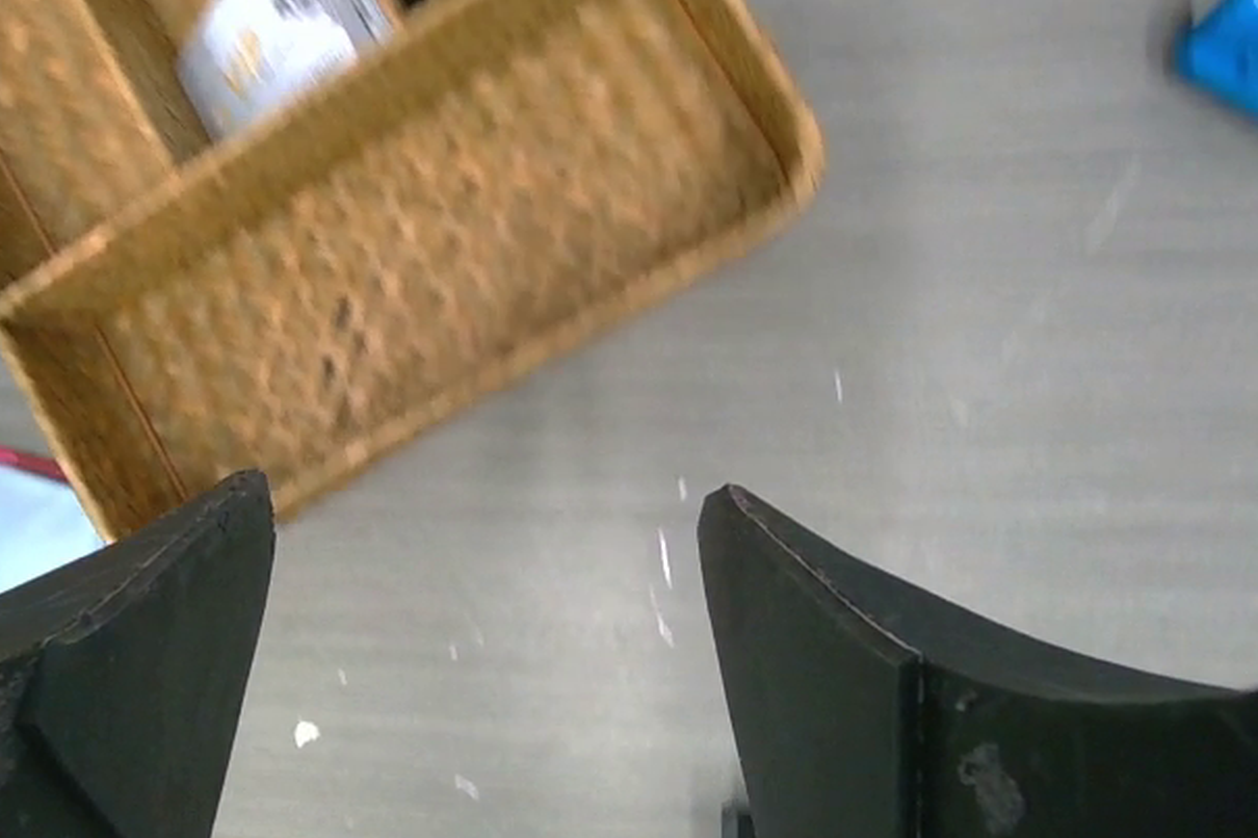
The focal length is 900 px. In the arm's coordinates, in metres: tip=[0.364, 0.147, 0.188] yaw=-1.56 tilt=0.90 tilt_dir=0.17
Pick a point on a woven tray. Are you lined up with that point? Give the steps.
Woven tray: pixel (260, 296)
Going straight down, the gripper lands at: (589, 441)
Offset right in the image ≈ -0.123 m
Offset up in the image ≈ 0.052 m
Image right, in the arm's axes = (cos(yaw), sin(yaw)) = (cos(-1.56), sin(-1.56)) = (0.011, -1.000)
Image up, in the arm's axes = (-sin(yaw), cos(yaw)) = (1.000, 0.011)
Move = offset right × image right + offset up × image up = -0.123 × (0.011, -1.000) + 0.052 × (1.000, 0.011) = (0.051, 0.124) m
Goal = tip + move = (0.364, 0.147) + (0.051, 0.124) = (0.415, 0.271) m
Length of the move = √(0.051² + 0.124²) = 0.134 m
Lined up (within 0.02 m)? 0.134 ≥ 0.02, so no
